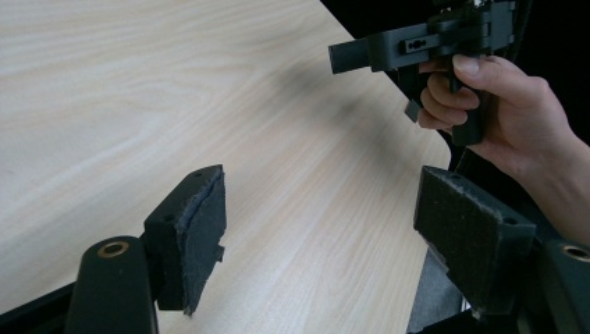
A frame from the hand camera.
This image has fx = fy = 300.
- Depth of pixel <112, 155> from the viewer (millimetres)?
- Its depth is about 167 millimetres.
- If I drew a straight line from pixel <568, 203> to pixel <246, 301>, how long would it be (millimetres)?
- roughly 286 millimetres
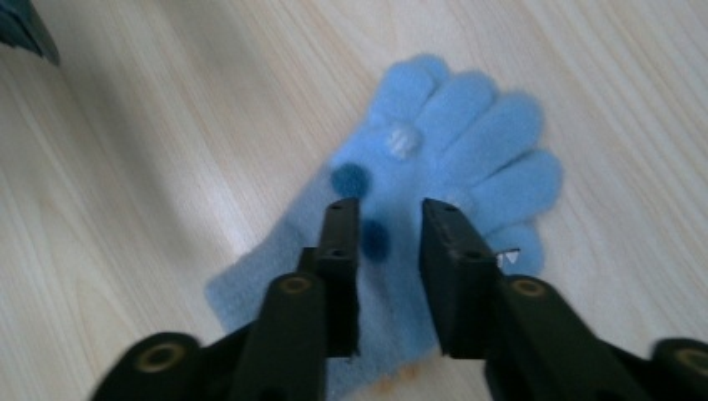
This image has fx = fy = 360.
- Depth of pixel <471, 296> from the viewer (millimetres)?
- Its depth is about 71 millimetres.
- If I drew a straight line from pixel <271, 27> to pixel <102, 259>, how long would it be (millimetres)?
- roughly 125 millimetres
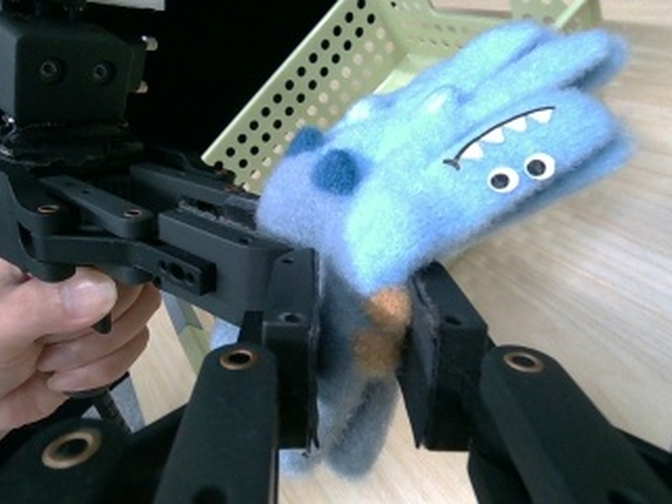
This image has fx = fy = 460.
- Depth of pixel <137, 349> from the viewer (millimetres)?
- Its depth is about 198 millimetres.
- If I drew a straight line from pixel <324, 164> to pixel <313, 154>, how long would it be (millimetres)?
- roughly 7 millimetres
